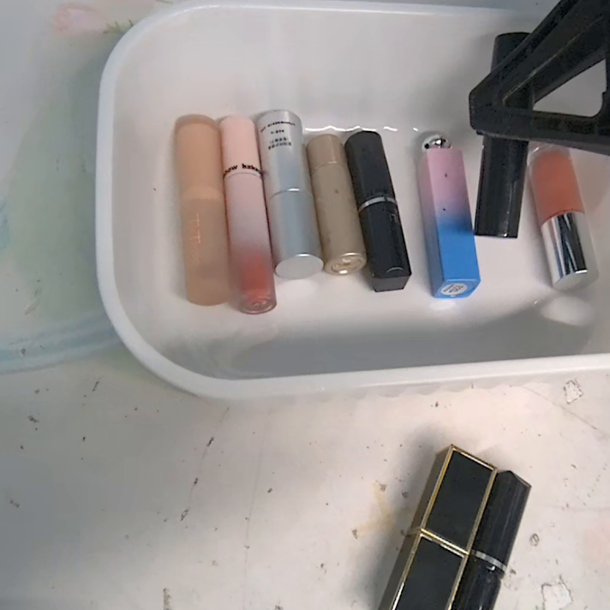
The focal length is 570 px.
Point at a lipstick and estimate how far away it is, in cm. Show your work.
Location: (367, 160)
Edges: (361, 131), (392, 289)
Size in the image = sqrt((392 - 361)**2 + (289 - 131)**2) = 161 px
Actual size ~ 7.9 cm
Distance from the camera = focal length * actual size / size in the image = 570 * 7.9 / 161 = 28.0 cm
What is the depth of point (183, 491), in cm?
24.7
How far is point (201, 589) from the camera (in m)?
0.24
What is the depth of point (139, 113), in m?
0.25
